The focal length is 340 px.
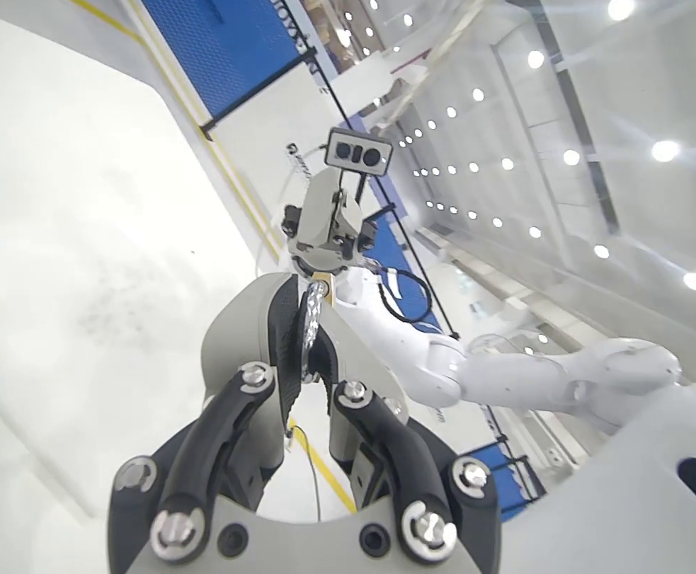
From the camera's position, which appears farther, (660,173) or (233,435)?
(660,173)

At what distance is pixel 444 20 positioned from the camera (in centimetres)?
478.5

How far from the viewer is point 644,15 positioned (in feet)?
10.19

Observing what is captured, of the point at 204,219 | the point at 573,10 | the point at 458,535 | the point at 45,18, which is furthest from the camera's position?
the point at 573,10

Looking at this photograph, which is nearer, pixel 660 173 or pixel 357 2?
pixel 660 173

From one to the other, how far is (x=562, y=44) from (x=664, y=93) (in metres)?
1.23

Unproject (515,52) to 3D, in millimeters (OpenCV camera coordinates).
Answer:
(2120, -2970, 4481)

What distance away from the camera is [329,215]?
0.25m

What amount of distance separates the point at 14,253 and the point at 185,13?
3110 mm

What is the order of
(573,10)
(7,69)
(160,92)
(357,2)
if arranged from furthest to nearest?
(357,2)
(573,10)
(160,92)
(7,69)

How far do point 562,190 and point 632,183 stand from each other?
3.071 feet

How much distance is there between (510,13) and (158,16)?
13.227 ft

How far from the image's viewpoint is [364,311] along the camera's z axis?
0.45 m

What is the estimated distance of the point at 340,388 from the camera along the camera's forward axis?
0.304ft

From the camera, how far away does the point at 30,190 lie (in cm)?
25.6

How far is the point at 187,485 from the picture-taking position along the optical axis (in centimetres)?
6.1

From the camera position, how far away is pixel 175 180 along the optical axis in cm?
52.5

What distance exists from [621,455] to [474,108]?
20.411 feet

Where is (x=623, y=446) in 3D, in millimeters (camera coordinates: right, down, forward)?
(293, 169, 362)

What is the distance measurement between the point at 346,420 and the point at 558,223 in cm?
613.9

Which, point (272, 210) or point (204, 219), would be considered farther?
point (272, 210)

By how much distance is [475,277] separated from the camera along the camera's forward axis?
21.517 feet

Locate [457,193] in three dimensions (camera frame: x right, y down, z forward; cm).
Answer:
(216.4, -184.6, 703.4)
